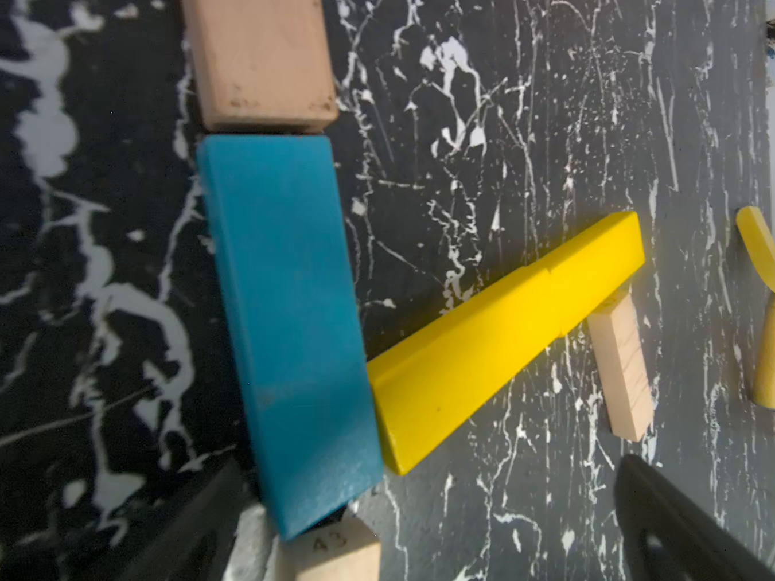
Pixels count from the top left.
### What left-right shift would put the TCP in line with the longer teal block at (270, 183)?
left: 3.7 centimetres

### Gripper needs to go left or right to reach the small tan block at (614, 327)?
right

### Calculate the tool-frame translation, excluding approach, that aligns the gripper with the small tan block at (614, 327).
right: 9.5 centimetres; down: 3.1 centimetres

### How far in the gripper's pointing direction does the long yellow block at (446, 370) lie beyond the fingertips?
3.1 centimetres

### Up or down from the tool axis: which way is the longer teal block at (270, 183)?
up

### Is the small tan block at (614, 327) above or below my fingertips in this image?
above

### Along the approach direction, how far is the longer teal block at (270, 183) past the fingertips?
2.4 centimetres

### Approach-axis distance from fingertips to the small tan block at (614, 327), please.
9.8 centimetres

